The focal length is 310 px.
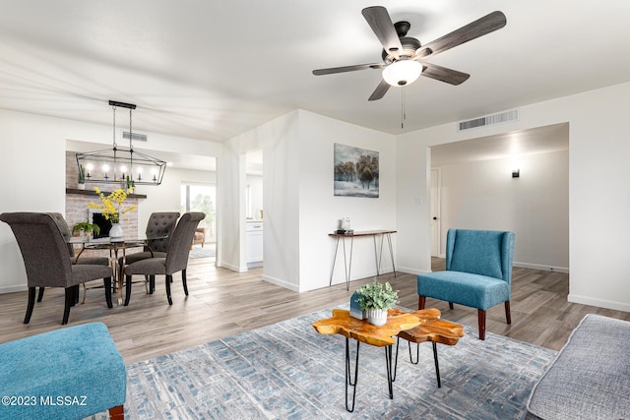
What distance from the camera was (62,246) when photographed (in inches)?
114

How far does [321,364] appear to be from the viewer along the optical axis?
218 cm

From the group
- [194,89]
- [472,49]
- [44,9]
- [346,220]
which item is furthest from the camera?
[346,220]

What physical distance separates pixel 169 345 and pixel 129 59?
2539mm

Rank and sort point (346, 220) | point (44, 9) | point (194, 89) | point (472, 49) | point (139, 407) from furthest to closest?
point (346, 220)
point (194, 89)
point (472, 49)
point (44, 9)
point (139, 407)

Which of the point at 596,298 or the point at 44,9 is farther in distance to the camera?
the point at 596,298

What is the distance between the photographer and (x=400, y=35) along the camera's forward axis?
90.4 inches

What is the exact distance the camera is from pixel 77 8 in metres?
2.07

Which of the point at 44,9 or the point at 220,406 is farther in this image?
the point at 44,9

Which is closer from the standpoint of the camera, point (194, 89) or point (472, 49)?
point (472, 49)

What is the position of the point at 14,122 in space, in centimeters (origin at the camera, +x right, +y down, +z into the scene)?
(-405, -118, 412)

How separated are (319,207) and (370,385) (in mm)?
2762

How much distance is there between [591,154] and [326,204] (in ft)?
10.6

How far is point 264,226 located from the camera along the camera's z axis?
4805 millimetres

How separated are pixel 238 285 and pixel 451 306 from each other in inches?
113

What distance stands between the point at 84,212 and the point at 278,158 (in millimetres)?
5177

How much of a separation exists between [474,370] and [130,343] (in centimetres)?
265

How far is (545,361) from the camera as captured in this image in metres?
2.21

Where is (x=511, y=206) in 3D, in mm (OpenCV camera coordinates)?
(4091, -82, 6367)

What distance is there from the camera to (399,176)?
5.59m

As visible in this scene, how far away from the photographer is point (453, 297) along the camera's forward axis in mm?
2783

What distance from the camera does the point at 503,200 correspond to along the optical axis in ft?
21.2

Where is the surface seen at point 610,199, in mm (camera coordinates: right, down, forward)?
(3325, -122, 3436)
